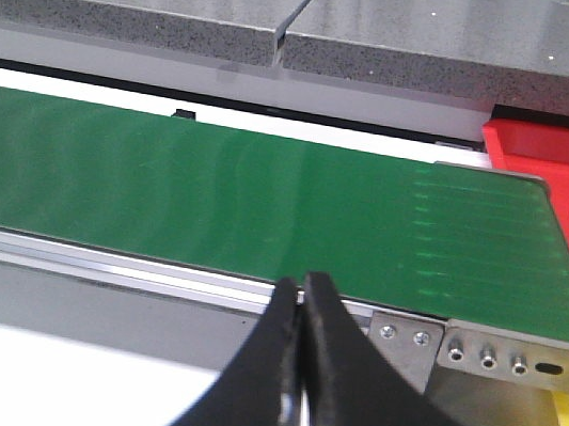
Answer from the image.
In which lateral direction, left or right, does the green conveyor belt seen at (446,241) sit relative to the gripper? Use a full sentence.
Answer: Aligning the TCP with the green conveyor belt seen at (446,241) requires a shift to the right.
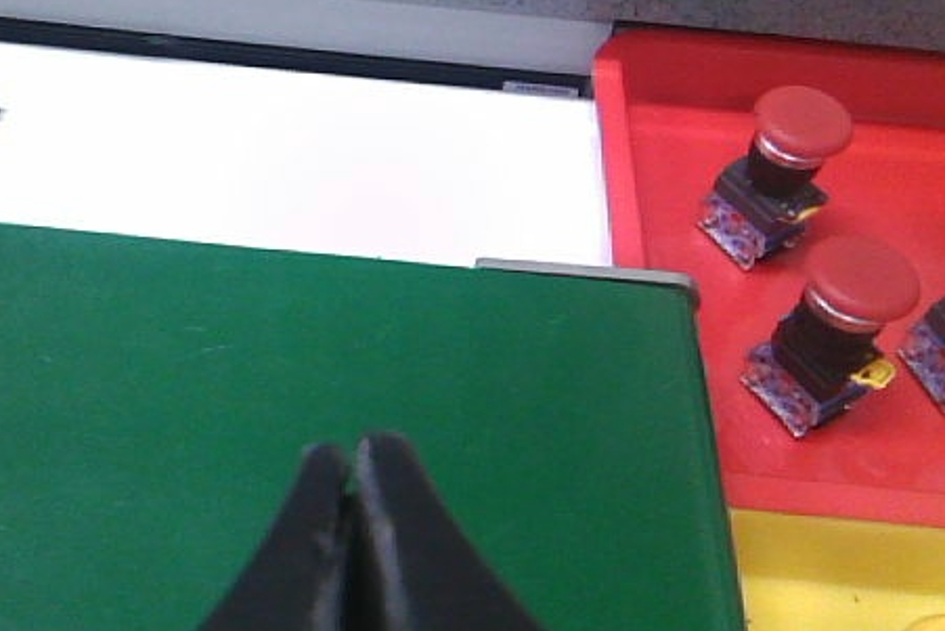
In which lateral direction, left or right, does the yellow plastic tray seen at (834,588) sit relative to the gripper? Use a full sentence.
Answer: Aligning the TCP with the yellow plastic tray seen at (834,588) requires a shift to the right.
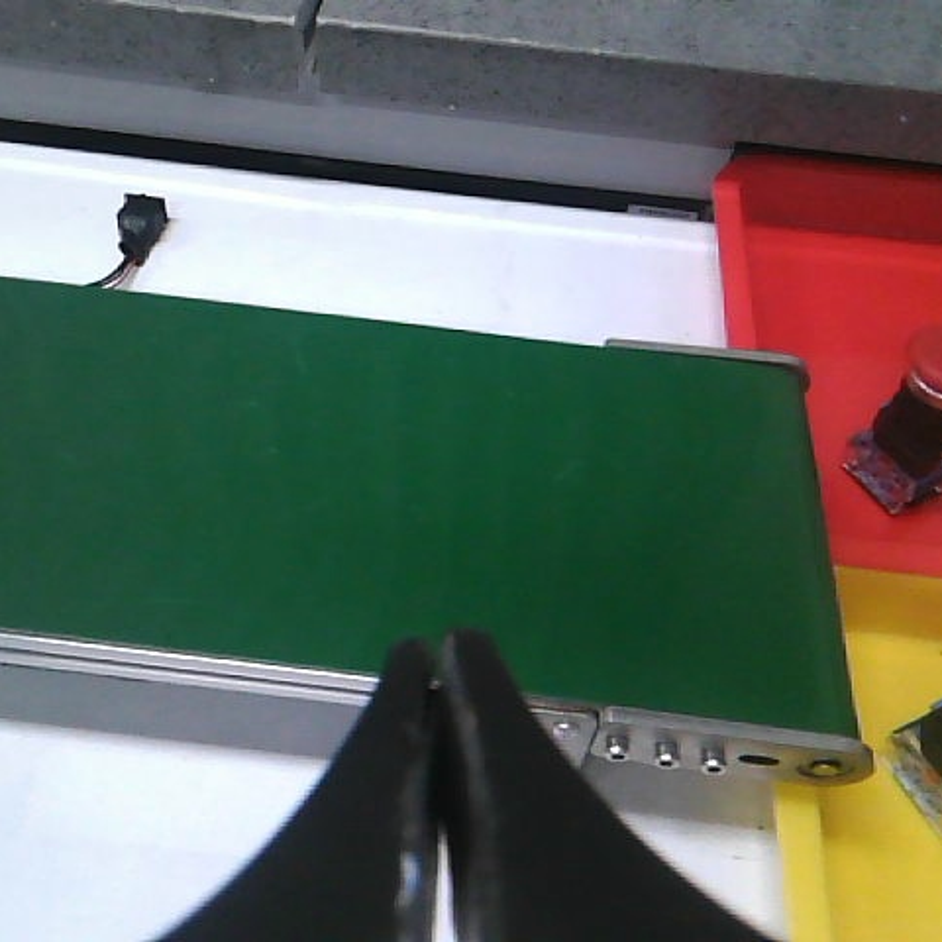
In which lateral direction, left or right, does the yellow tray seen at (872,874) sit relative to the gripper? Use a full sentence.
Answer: Aligning the TCP with the yellow tray seen at (872,874) requires a shift to the right.
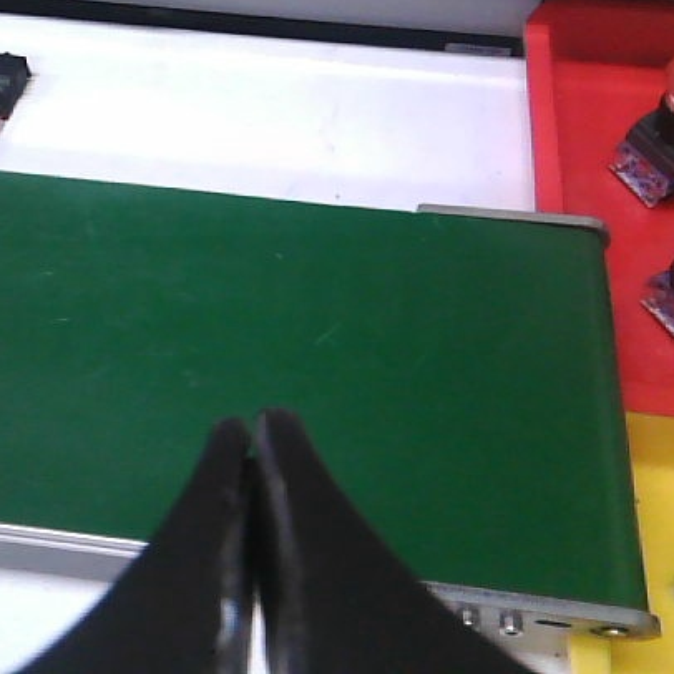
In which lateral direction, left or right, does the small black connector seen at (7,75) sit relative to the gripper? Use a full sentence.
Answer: Aligning the TCP with the small black connector seen at (7,75) requires a shift to the left.
